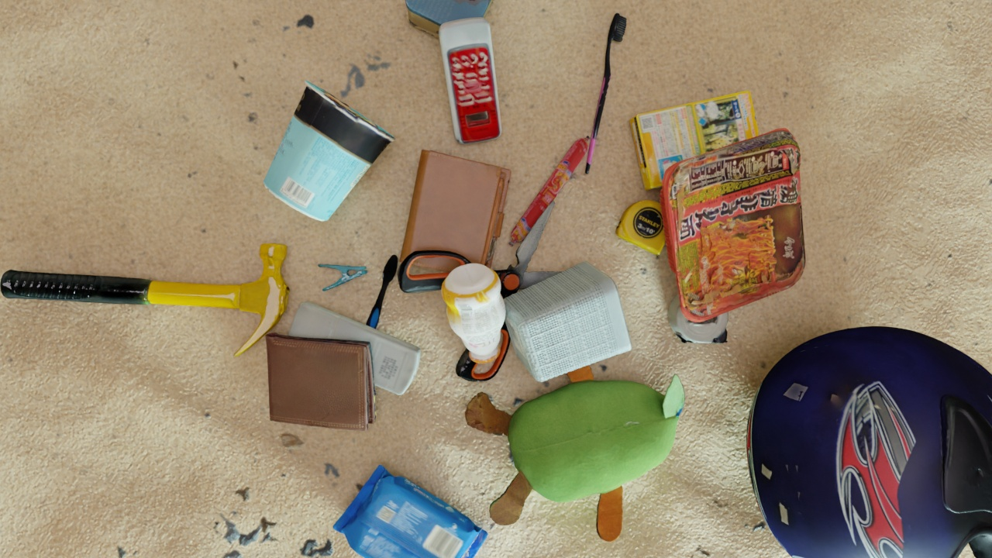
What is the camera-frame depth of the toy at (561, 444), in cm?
80.0
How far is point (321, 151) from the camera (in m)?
0.71
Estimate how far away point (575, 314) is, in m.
0.73
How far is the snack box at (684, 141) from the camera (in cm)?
82.8
